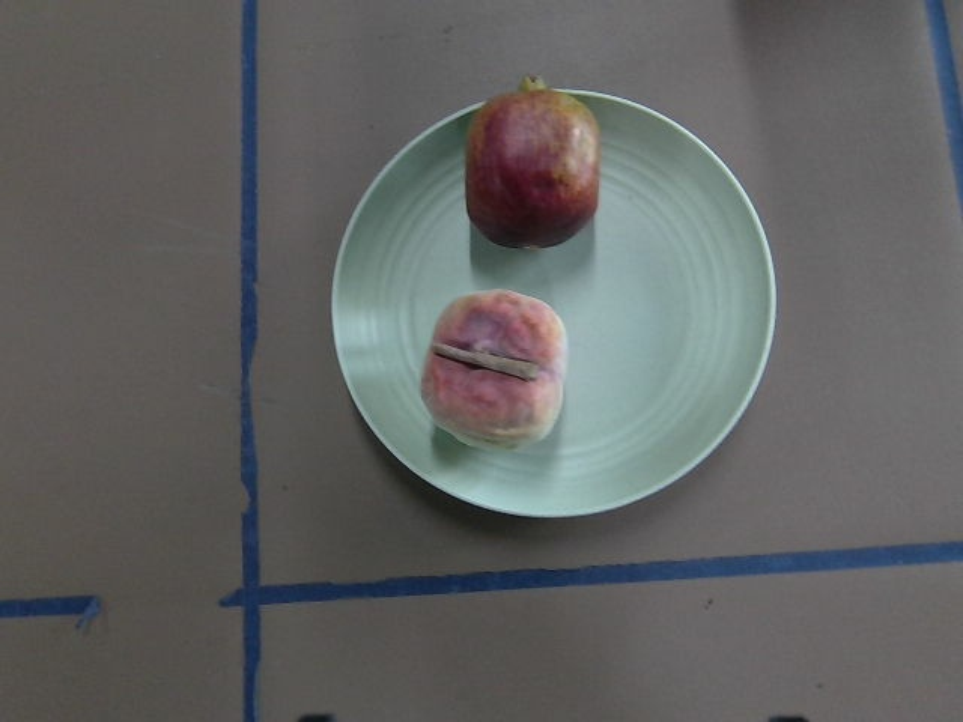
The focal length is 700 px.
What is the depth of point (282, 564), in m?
0.385
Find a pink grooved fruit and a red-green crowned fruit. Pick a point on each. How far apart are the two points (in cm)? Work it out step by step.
Pink grooved fruit: at (494, 367), depth ≈ 31.5 cm
Red-green crowned fruit: at (531, 164), depth ≈ 32.5 cm
Offset across the image ≈ 9.7 cm
Depth offset = 32.5 - 31.5 = 1.0 cm
Distance = √(offset across the image² + depth offset²) = √(9.7² + 1.0²) = 9.8 cm
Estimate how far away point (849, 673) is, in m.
0.345
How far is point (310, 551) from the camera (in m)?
0.384
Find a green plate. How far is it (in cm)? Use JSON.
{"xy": [677, 316], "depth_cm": 37.4}
